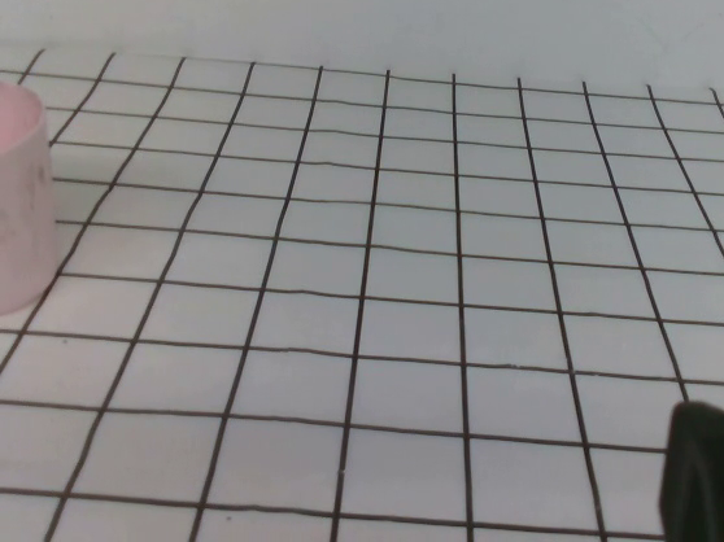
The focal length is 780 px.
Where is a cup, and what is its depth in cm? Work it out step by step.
Location: (27, 199)
Edge pixels: (29, 91), (29, 301)
Size in the image = 301 − 91 = 210 px
True size ≈ 9.6 cm
Distance = focal length × true size ÷ size in the image = 780 × 9.6 ÷ 210 = 35.7 cm
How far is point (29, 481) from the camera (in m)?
0.295
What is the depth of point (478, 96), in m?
0.578
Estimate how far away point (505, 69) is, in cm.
59.2
